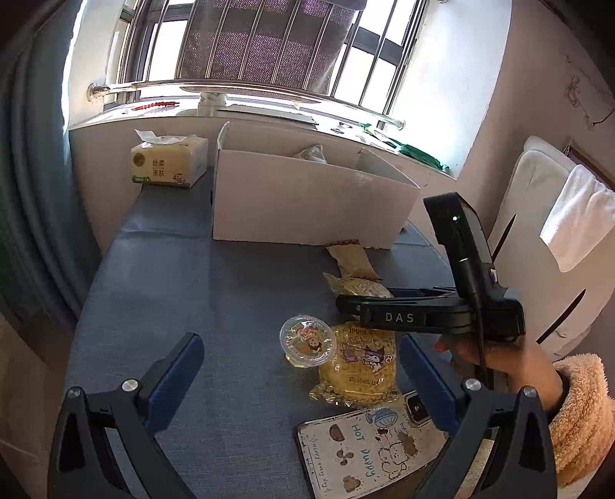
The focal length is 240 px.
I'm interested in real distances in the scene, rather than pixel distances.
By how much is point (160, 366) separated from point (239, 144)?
409 mm

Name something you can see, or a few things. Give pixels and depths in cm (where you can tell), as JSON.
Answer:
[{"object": "cartoon case", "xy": [368, 452], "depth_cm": 13.5}, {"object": "white chair", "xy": [538, 230]}, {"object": "tissue pack", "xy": [168, 163], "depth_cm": 33.7}, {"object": "tan wrapped snack", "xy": [352, 259], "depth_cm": 30.2}, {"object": "clear jelly cup", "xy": [307, 339]}, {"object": "white cardboard box", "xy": [307, 200], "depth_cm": 27.9}]

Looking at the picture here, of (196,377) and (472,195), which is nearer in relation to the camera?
(196,377)

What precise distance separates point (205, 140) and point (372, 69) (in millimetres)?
823

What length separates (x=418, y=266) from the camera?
0.371 m

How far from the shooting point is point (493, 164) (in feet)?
2.072

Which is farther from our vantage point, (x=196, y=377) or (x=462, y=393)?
(x=196, y=377)

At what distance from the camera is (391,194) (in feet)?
0.990

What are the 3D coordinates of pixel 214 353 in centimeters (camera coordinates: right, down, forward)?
(-7.6, 7.5, 18.2)

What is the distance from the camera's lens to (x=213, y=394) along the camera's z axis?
15.6 cm

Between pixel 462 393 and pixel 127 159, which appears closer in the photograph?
pixel 462 393

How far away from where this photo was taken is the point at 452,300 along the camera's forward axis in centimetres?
13.9

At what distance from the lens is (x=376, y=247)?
14.66 inches

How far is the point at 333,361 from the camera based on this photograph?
0.184 meters

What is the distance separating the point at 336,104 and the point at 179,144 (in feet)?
2.482

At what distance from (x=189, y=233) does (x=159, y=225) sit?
0.172ft

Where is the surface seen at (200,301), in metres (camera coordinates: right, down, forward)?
(-0.102, 0.035, 0.218)

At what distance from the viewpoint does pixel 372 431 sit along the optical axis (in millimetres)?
150
